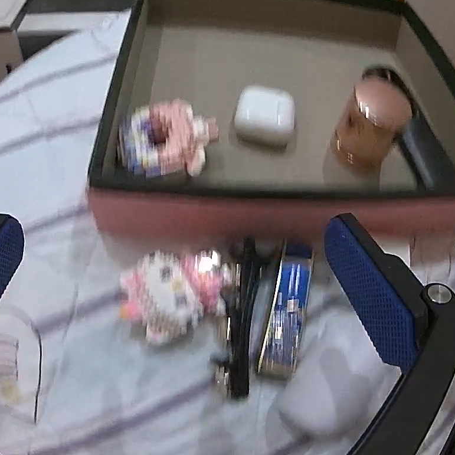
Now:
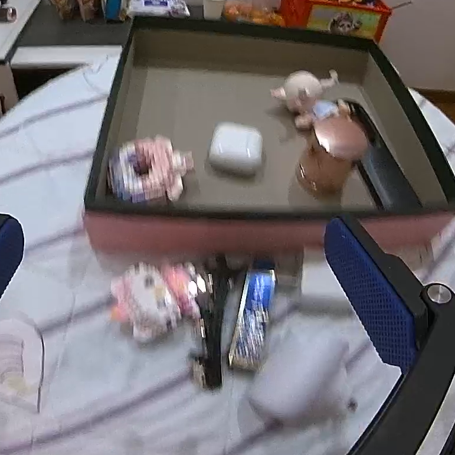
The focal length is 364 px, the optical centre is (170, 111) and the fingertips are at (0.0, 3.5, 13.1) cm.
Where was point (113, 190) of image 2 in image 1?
[123, 163]
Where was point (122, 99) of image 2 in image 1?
[134, 59]
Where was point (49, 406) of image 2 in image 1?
[47, 418]
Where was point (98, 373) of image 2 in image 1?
[104, 381]
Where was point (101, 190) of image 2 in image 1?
[109, 163]
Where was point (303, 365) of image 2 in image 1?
[342, 370]
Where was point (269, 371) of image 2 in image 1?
[303, 378]
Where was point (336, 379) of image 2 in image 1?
[381, 387]
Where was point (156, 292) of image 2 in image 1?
[174, 286]
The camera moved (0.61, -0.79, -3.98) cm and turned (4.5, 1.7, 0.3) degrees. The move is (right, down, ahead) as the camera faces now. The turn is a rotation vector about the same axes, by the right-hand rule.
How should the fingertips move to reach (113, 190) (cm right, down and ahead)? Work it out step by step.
Same point in image 1: (123, 163)
Lens distortion: small
Without the rotation = (123, 163) rotated by (-4.5, -1.7, -0.3) degrees = (112, 193)
Shift in y = 193 − 190 = 3 px, too small to triangulate
Depth by eye ≈ 26.2 cm
Right of the camera = (x − centre x) × depth / focal length = (113 − 170) × 26.2 / 364 = -4.1 cm
Down from the camera = (y − centre y) × depth / focal length = (190 − 111) × 26.2 / 364 = 5.7 cm
From the fingertips = (right, down, depth) − fingertips = (-4.1, 5.7, 26.2) − (0.0, 3.5, 13.1) = (-4.1, 2.2, 13.1) cm
If I closed now, would that point be between the fingertips? no
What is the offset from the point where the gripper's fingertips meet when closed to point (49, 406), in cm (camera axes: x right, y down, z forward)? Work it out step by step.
Same point in image 1: (47, 418)
Lens distortion: too large to triangulate
Depth by eye ≈ 15.5 cm
Right of the camera ≈ -7.2 cm
Down from the camera ≈ 17.7 cm
From the fingertips = (right, down, depth) − fingertips = (-7.2, 17.7, 15.5) − (0.0, 3.5, 13.1) = (-7.2, 14.2, 2.4) cm
If I closed now, would that point be between the fingertips? no
